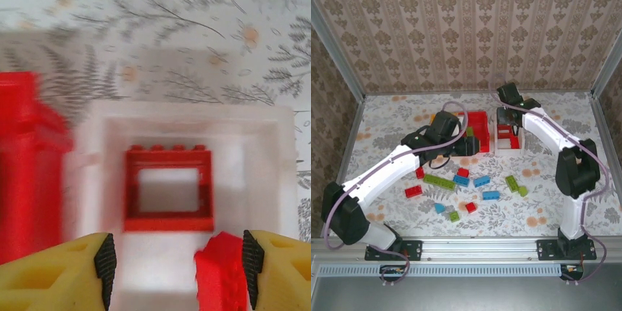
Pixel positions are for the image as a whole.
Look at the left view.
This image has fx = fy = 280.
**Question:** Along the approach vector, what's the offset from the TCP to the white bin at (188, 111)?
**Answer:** Looks like 8.8 cm.

